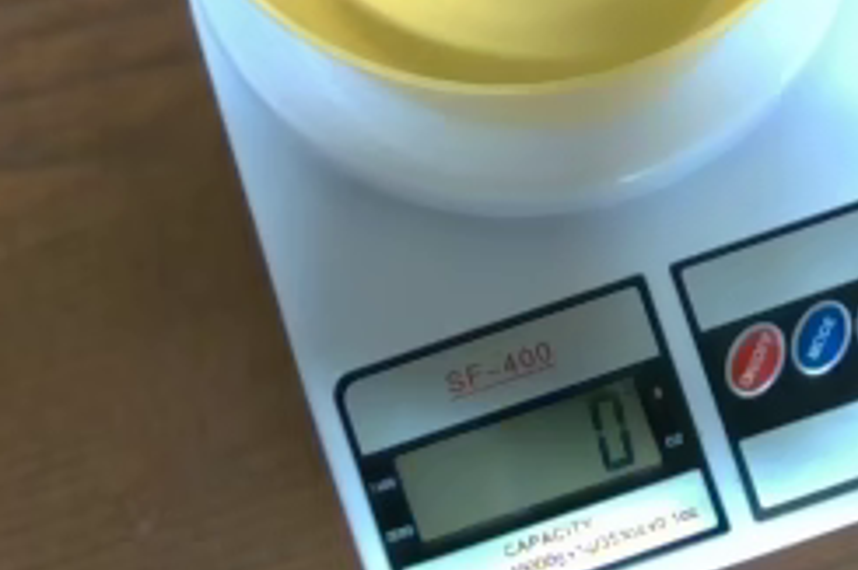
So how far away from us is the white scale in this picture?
23.3 cm.
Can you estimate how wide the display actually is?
1.9 cm.
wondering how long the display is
5.1 cm.
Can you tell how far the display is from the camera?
23.4 cm.
